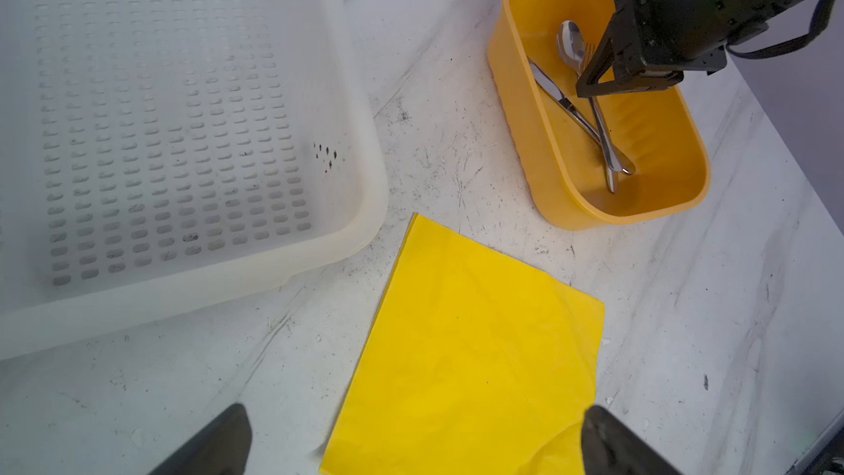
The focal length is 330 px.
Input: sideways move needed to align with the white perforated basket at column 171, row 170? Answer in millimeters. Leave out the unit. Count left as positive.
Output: +188
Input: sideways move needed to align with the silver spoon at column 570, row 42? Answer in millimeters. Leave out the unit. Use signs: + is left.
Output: -165
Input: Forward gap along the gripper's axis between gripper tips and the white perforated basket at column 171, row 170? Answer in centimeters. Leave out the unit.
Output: 19.0
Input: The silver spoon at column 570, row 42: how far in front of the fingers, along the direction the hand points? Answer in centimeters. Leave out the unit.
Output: 33.7
